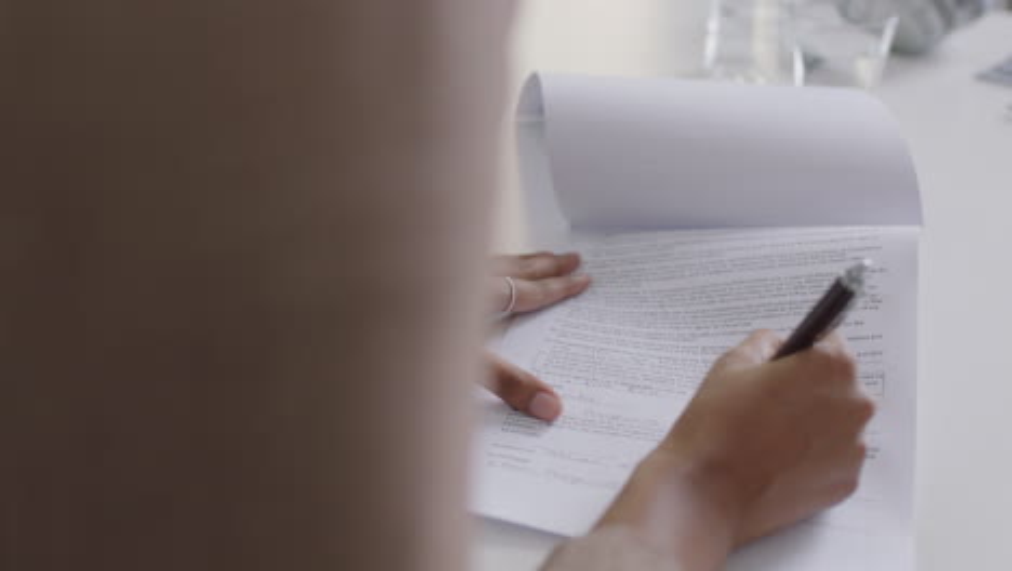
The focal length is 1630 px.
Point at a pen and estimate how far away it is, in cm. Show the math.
Pixel: (827, 310)
Opposite edges: (775, 360), (870, 260)
Size in pixels = √((870 − 775)² + (360 − 260)²) = 138 px
Actual size ≈ 6.1 cm
Distance = focal length × actual size ÷ size in pixels = 1630 × 6.1 ÷ 138 = 72.1 cm
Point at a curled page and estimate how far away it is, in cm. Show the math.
Pixel: (718, 154)
Opposite edges: (524, 137), (913, 171)
Size in pixels = √((913 − 524)² + (171 − 137)²) = 390 px
Actual size ≈ 22.0 cm
Distance = focal length × actual size ÷ size in pixels = 1630 × 22.0 ÷ 390 = 91.9 cm
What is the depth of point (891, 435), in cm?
76.2
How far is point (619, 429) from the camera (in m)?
0.766
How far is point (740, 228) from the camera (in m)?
0.897
